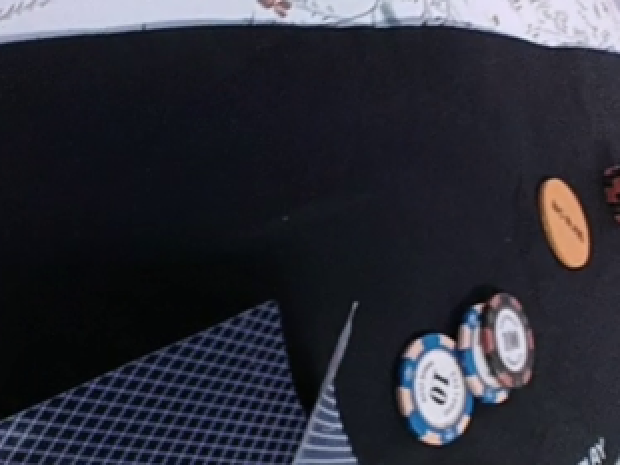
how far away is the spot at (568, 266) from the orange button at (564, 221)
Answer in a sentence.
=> Taking depth into account, the orange button at (564, 221) and the spot at (568, 266) are 24 millimeters apart.
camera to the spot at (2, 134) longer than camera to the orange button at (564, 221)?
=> nope
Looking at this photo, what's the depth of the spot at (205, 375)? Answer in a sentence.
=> The camera is separated from the spot at (205, 375) by 136 millimeters.
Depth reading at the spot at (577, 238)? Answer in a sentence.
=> In camera coordinates, the spot at (577, 238) has a depth of 287 millimeters.
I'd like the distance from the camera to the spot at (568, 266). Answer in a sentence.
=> The camera is separated from the spot at (568, 266) by 275 millimeters.
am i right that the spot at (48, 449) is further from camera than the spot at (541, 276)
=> nope
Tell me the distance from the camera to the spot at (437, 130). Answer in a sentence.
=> Seen from the camera, the spot at (437, 130) lies at a depth of 234 millimeters.
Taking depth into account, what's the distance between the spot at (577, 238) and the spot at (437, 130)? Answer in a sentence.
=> The real-world distance between the spot at (577, 238) and the spot at (437, 130) is approximately 116 millimeters.
